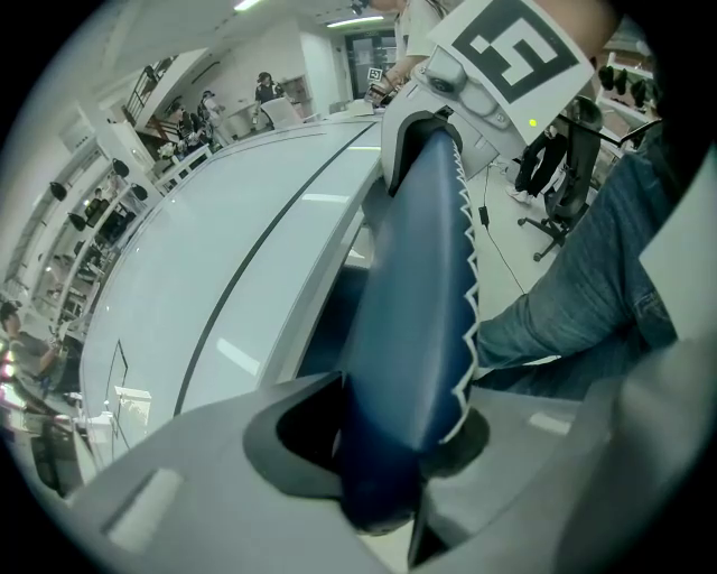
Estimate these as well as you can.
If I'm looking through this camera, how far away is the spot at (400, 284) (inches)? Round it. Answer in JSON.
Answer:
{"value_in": 3}
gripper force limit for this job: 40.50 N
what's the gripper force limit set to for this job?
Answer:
the gripper force limit is 40.50 N.
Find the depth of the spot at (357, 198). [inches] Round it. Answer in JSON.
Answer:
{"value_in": 5}
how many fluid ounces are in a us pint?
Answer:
16 fluid ounces
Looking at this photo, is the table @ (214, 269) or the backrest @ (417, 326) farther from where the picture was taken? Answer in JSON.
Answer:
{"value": "table"}
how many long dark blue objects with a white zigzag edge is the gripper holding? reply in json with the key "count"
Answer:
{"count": 1}
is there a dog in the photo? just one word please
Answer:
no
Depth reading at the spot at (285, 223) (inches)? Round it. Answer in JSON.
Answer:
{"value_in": 5}
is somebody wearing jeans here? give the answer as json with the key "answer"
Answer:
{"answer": "yes"}
